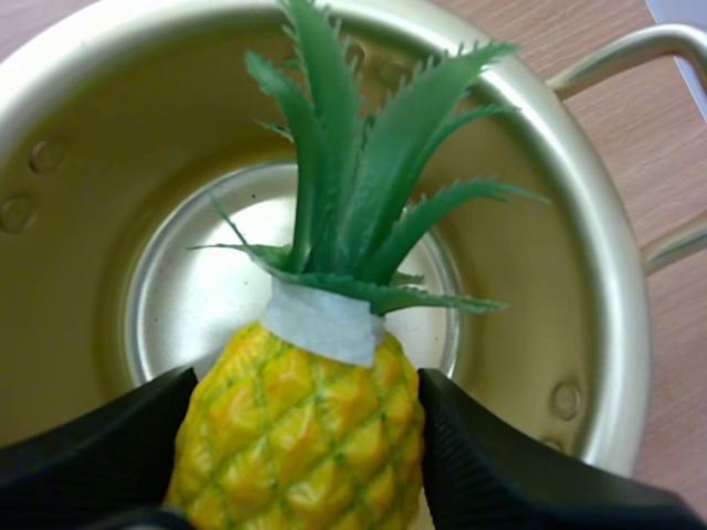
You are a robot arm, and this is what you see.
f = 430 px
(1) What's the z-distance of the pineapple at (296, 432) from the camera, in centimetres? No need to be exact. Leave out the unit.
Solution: 8
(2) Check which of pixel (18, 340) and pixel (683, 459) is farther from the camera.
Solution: pixel (683, 459)
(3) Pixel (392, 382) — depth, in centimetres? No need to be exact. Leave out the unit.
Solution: 9
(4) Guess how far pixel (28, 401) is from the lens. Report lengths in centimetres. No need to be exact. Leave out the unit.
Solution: 11
